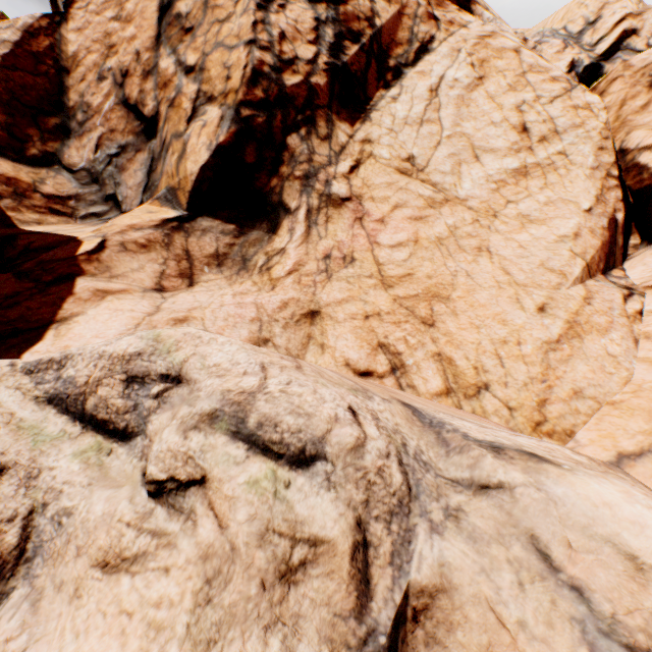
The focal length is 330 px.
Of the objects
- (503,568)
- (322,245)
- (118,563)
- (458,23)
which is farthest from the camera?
(458,23)

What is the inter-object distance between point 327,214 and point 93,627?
397 inches

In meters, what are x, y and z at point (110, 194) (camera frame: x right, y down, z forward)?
(-8.66, -5.30, 13.10)

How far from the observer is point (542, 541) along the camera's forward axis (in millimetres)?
2598

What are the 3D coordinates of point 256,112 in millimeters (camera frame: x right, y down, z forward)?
(-2251, -6884, 10516)

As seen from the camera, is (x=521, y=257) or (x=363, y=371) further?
(x=521, y=257)

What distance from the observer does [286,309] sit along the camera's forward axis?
8.80 meters

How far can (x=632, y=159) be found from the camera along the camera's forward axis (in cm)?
1234

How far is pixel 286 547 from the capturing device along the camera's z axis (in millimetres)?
2945

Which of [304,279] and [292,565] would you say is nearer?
[292,565]

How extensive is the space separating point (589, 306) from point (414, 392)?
5462 mm

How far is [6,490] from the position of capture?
3.87m

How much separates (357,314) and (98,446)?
6.17 metres

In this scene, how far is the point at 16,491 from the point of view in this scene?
3914 millimetres

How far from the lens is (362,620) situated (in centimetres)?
259

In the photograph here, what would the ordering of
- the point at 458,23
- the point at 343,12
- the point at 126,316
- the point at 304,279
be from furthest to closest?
the point at 458,23
the point at 343,12
the point at 304,279
the point at 126,316

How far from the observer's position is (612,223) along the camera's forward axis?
35.4ft

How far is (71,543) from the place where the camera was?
360cm

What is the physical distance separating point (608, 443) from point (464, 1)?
65.7 ft

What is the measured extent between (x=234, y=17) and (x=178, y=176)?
5.85 metres

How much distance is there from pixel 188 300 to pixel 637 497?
8799 mm

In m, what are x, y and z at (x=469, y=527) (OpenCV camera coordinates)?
(1.31, 1.85, 2.99)

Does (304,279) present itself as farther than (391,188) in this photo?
No
